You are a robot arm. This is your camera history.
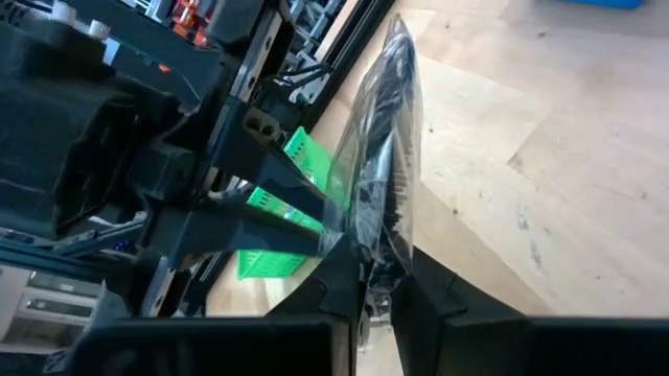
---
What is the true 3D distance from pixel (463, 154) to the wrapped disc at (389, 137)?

0.183 metres

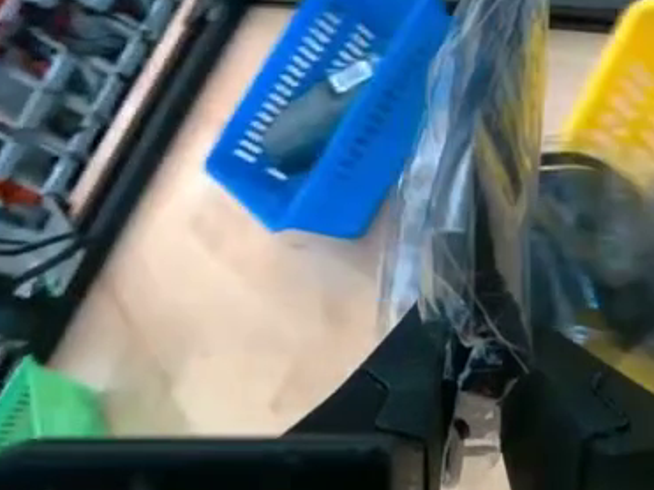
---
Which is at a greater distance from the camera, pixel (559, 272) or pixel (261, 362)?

pixel (261, 362)

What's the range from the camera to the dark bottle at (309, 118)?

0.331 metres

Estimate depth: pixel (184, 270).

0.461 metres

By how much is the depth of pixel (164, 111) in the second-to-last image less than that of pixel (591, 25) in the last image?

0.119 metres

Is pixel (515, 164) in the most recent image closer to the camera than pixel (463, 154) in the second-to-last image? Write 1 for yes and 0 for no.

1

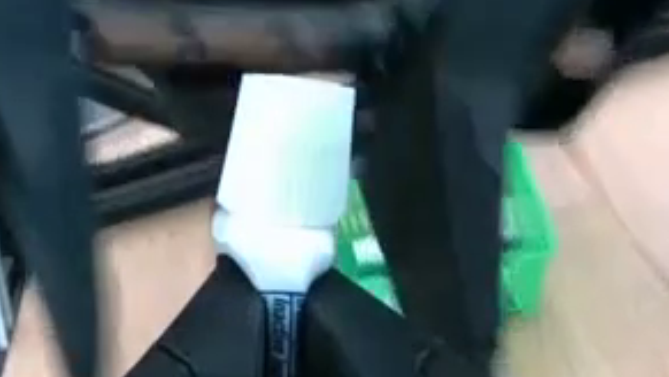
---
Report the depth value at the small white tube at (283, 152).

0.101 metres

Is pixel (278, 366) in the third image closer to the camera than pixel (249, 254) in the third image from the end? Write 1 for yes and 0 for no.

1

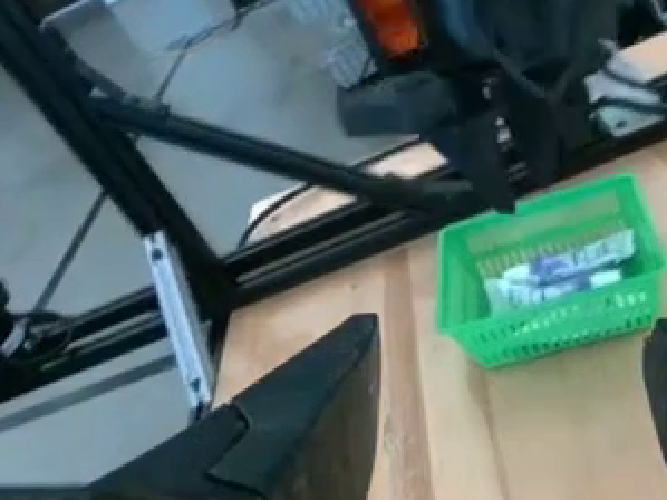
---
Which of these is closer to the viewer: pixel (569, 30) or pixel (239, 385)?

pixel (569, 30)

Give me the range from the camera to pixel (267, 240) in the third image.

0.096 metres

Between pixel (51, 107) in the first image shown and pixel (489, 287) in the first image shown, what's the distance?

0.215 metres

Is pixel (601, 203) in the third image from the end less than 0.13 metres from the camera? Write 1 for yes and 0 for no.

0

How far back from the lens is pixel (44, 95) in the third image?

0.109 metres

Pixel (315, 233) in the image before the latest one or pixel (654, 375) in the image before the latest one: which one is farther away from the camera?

pixel (654, 375) in the image before the latest one

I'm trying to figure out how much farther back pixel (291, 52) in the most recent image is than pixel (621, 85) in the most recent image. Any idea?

3.226 metres

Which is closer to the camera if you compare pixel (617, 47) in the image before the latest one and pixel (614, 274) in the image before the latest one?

pixel (617, 47) in the image before the latest one

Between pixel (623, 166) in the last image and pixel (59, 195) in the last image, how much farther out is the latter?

3.070 metres

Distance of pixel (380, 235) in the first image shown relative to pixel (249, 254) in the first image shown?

0.337 metres

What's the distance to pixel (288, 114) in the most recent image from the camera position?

3.215 metres

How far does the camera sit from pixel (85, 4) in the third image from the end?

1.967 metres

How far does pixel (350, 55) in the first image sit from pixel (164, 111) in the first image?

0.372 metres

